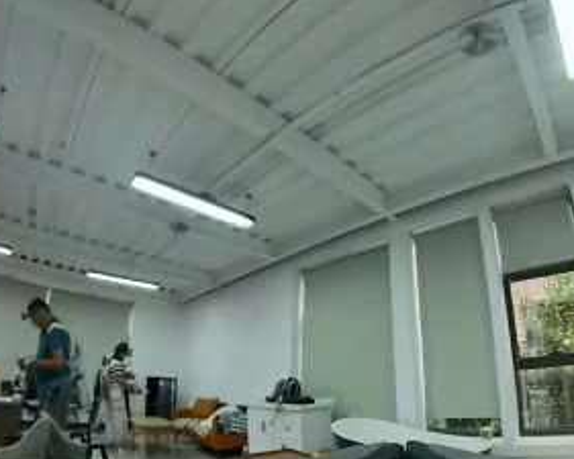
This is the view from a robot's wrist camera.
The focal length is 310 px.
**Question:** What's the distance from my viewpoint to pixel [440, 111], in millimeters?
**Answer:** That's 2334 mm.

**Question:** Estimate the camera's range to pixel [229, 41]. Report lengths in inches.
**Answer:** Estimated at 84.4 in.

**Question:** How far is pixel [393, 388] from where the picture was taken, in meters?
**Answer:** 3.020 m, roughly.

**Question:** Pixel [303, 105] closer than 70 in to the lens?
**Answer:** No.

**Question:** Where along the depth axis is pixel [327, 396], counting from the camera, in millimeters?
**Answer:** Pixel [327, 396] sits about 3729 mm away.

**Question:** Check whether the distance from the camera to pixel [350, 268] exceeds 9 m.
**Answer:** No.

